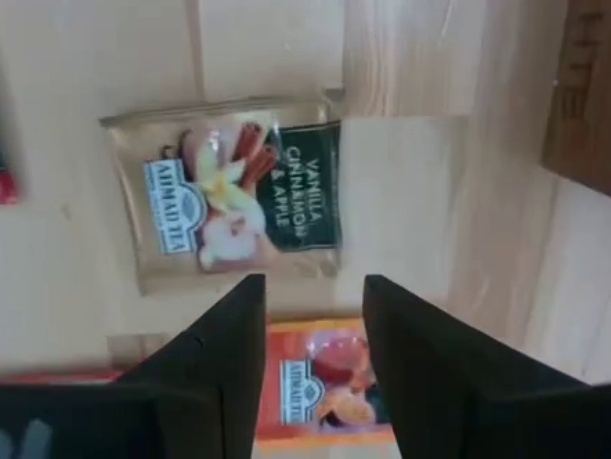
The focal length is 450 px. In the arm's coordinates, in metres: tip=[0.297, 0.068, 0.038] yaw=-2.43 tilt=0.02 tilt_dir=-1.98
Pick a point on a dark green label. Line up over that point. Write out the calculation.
Dark green label: pixel (296, 191)
Where the gripper would land: (301, 219)
Error right in the picture ≈ -0.003 m
Error up in the picture ≈ 0.010 m
Picture right, in the arm's axes = (cos(yaw), sin(yaw)) = (cos(-2.43), sin(-2.43)) = (-0.757, -0.653)
Picture up, in the arm's axes = (-sin(yaw), cos(yaw)) = (0.653, -0.757)
Move = error right · picture right + error up · picture up = -0.003 · (-0.757, -0.653) + 0.010 · (0.653, -0.757) = (0.009, -0.006) m
Goal = tip + move = (0.297, 0.068) + (0.009, -0.006) = (0.306, 0.062) m
Distance to move = √(0.009² + (-0.006)²) = 0.011 m
Lined up before the move (within 0.02 m)? 0.011 < 0.02, so yes
